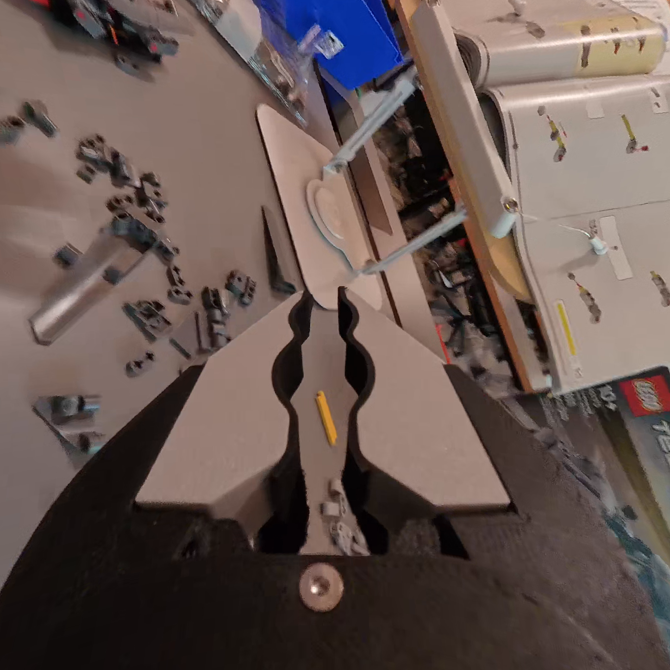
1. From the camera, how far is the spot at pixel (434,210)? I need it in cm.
Roughly 374.4 centimetres from the viewpoint.
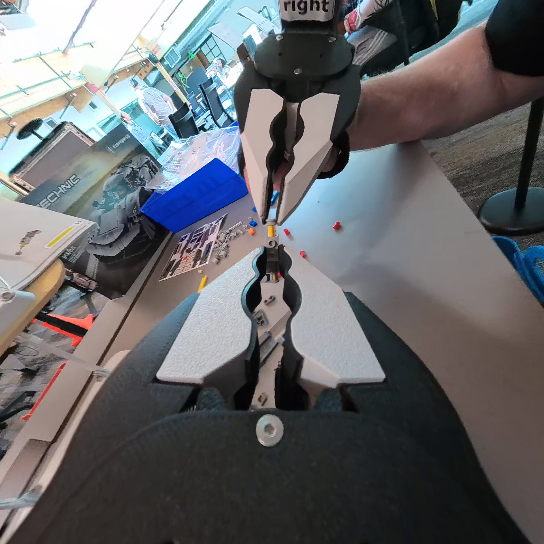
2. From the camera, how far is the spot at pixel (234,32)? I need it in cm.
Roughly 169.6 centimetres from the viewpoint.
